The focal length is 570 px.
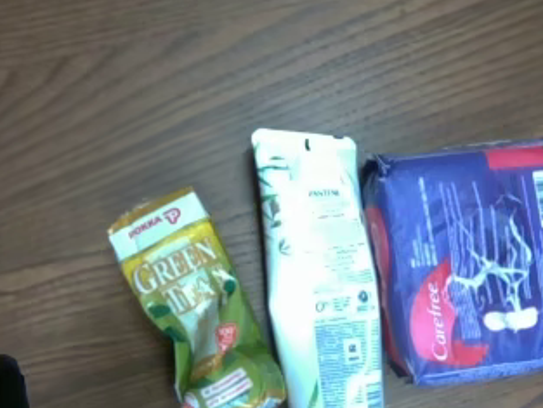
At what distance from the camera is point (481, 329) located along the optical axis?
0.300m

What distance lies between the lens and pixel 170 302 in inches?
11.95

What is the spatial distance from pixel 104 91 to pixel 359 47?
16.8 cm

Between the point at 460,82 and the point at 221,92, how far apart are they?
16.2 cm

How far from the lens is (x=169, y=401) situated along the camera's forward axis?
0.342 meters

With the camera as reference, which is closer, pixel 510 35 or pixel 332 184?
pixel 332 184

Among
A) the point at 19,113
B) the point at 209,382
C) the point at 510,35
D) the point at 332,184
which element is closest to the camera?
the point at 209,382

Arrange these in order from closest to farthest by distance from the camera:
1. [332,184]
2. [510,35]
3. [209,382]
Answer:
1. [209,382]
2. [332,184]
3. [510,35]

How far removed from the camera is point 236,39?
37.0 cm

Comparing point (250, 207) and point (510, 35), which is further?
point (510, 35)

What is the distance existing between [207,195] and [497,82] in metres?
0.211

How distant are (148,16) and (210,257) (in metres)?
0.170

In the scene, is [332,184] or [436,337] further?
[332,184]

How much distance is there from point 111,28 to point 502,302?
291 millimetres

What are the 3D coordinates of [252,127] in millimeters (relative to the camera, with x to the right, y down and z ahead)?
(-12, -49, 364)

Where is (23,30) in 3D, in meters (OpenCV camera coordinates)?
(-0.156, -0.110, 0.364)

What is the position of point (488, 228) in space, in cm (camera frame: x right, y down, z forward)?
(12.0, 1.3, 30.5)

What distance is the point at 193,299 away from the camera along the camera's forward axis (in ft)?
0.997

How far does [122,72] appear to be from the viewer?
0.364m

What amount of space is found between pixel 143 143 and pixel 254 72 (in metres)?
0.085

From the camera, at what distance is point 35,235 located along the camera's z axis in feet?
1.146

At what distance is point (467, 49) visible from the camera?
0.378 meters

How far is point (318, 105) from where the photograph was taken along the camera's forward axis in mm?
368
